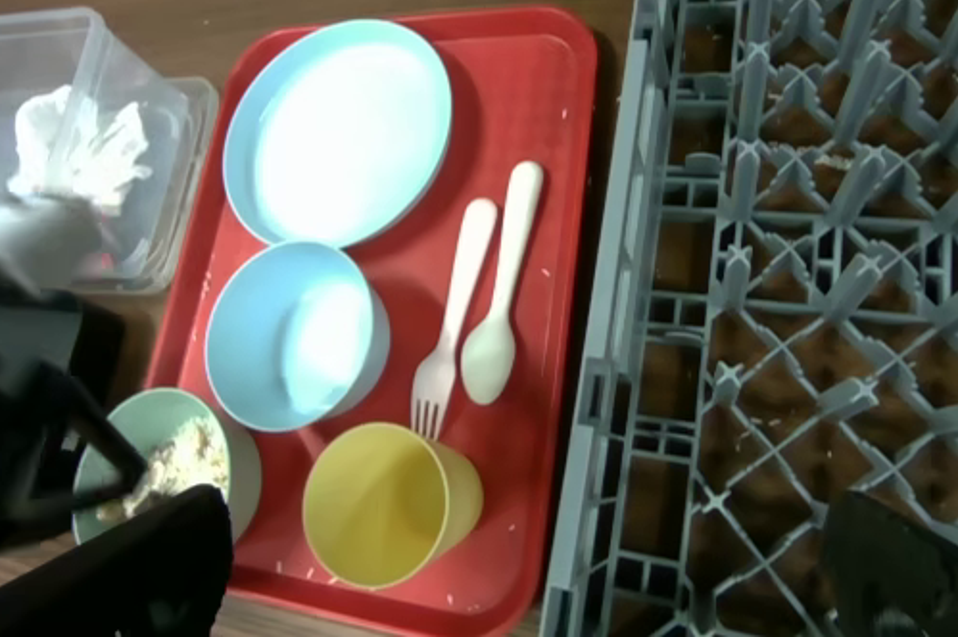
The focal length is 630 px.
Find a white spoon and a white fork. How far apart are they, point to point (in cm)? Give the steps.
White spoon: at (500, 292), depth ≈ 39.0 cm
White fork: at (452, 321), depth ≈ 39.3 cm
Gap across the image ≈ 3.5 cm
Depth gap = 39.3 - 39.0 = 0.3 cm
Total distance = √(gap across the image² + depth gap²) = √(3.5² + 0.3²) = 3.5 cm
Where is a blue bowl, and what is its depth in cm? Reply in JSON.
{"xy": [292, 338], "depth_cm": 42.2}
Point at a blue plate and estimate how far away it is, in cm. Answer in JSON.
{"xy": [342, 129], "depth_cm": 46.5}
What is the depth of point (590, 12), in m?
0.43
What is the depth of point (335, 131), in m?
0.47
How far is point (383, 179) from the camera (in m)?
0.44
